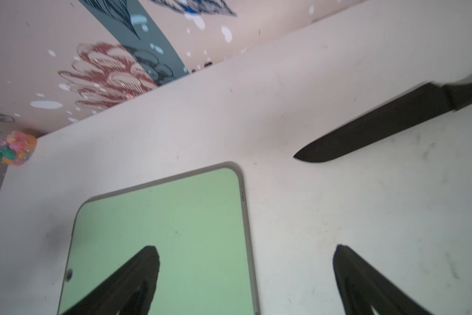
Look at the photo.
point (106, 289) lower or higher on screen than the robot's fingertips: lower
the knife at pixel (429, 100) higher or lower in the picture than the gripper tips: higher
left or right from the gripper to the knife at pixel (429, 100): right
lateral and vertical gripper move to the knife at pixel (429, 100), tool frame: 23 centimeters to the right, 4 centimeters up
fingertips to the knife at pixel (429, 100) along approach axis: 17 centimeters
